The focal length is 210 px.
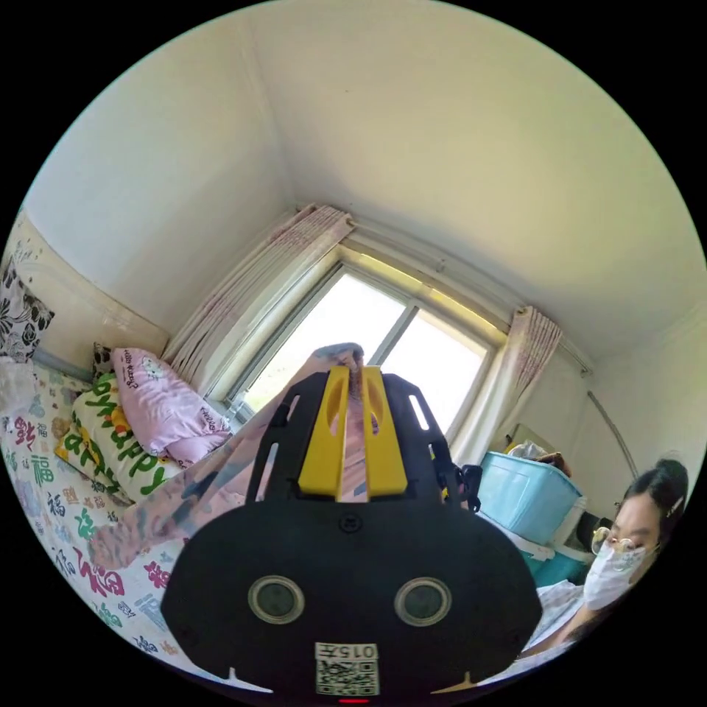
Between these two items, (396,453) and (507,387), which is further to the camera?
(507,387)

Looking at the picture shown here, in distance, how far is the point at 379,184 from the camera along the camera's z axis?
1.021m

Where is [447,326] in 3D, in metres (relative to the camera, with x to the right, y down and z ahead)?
(0.617, -0.229, 1.303)

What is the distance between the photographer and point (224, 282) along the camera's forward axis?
1.179 metres

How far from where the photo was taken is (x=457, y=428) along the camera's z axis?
1065 millimetres

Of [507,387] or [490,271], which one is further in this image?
[490,271]

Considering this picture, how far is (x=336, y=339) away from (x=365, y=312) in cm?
27.5

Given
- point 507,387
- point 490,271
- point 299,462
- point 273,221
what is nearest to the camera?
point 299,462

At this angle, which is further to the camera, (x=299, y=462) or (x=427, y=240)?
(x=427, y=240)

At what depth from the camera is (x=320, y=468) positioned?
6.6 centimetres

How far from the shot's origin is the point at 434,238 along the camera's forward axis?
1.154 m

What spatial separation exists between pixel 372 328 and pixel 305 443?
4.339ft

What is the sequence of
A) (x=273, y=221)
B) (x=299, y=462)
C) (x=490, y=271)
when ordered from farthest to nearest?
(x=273, y=221) → (x=490, y=271) → (x=299, y=462)

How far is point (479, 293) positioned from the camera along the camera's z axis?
1.166 metres

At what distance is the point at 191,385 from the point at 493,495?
5.305 feet

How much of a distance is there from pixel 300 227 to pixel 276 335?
2.723ft

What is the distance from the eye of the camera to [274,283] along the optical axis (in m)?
1.185

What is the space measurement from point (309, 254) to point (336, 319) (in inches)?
19.18

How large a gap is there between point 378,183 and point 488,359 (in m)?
1.337

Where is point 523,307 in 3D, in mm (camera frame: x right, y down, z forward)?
(1086, -343, 1044)

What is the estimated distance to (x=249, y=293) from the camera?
1.163 metres

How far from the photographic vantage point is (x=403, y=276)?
4.253ft

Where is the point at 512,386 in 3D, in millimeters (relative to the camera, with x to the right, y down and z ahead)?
(775, 126, 841)
